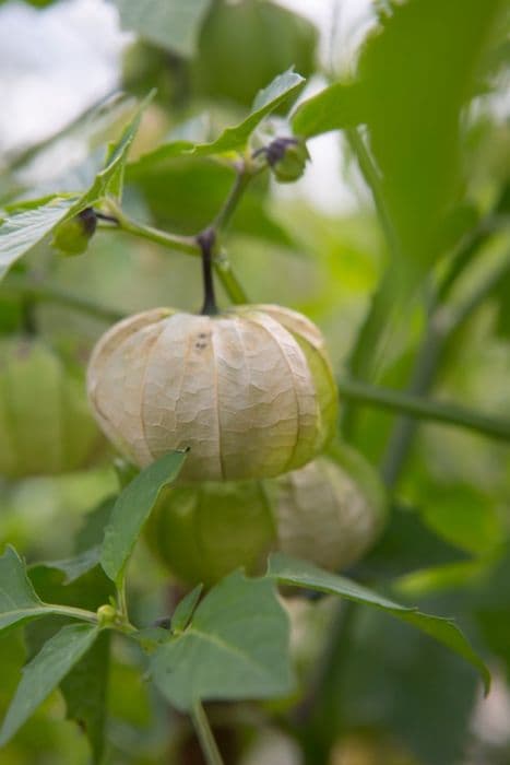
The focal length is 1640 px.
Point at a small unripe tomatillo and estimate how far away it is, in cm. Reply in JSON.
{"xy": [271, 520], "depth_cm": 32.7}
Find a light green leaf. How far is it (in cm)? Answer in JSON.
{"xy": [375, 599], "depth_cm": 26.8}
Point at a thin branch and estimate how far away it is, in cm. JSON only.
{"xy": [153, 233], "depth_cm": 30.0}
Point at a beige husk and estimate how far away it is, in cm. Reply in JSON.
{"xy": [213, 391], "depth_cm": 29.5}
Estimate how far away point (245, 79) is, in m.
0.48
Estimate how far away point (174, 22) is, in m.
0.35
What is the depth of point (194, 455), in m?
0.30
